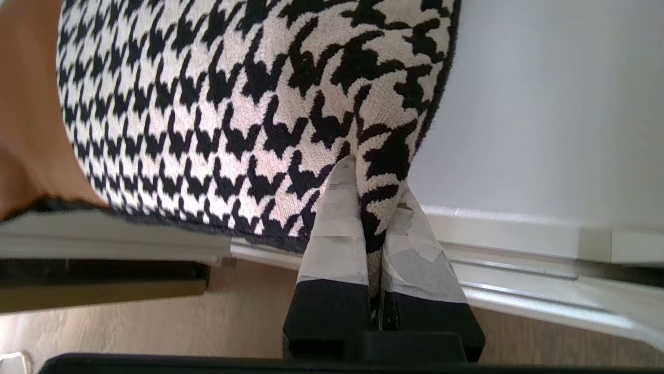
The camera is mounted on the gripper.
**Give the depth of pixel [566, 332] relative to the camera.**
22.4 inches

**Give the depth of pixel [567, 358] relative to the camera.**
22.0 inches

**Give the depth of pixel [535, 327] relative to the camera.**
23.1 inches

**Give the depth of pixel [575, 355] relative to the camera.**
22.0 inches

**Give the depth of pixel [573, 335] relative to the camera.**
22.2 inches

